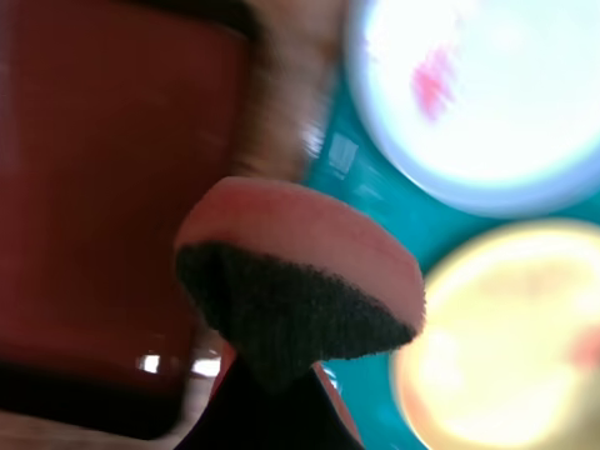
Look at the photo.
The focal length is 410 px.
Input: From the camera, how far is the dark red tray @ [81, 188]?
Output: 0.246 m
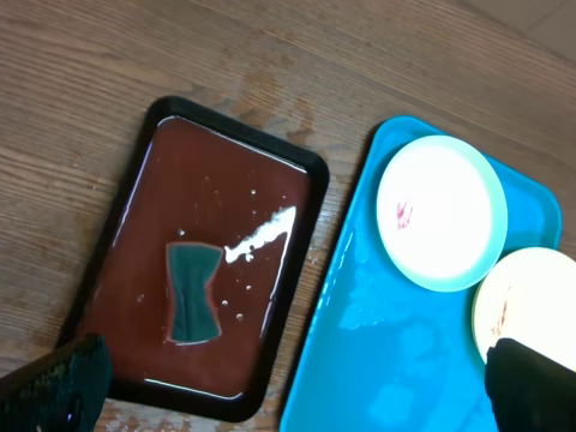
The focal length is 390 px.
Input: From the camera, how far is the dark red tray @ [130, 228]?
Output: 0.376 m
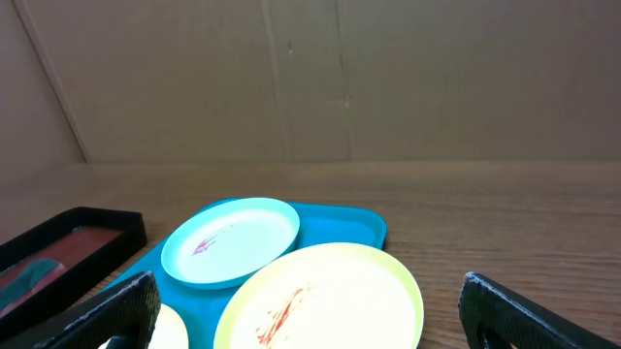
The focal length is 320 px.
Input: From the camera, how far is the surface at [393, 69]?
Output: 0.570 m
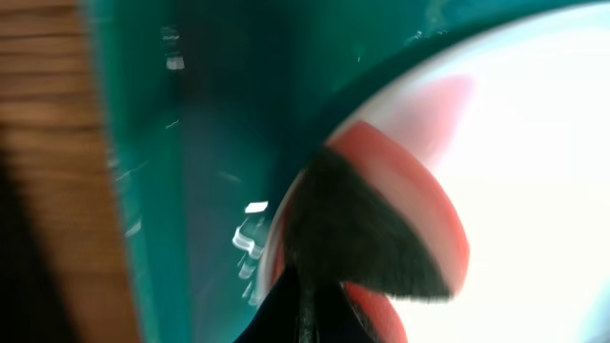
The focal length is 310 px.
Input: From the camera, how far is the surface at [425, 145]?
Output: 0.112 m
